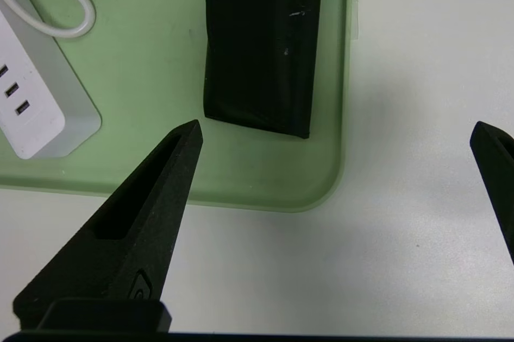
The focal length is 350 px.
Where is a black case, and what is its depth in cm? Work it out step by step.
Pixel: (261, 38)
Opposite edges: (207, 36), (317, 45)
Size in the image = sqrt((317 - 207)**2 + (45 - 36)**2) = 110 px
Actual size ~ 6.4 cm
Distance = focal length * actual size / size in the image = 350 * 6.4 / 110 = 20.4 cm
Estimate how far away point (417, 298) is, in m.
0.22
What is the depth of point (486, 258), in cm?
21.4
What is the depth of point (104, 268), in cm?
6.4
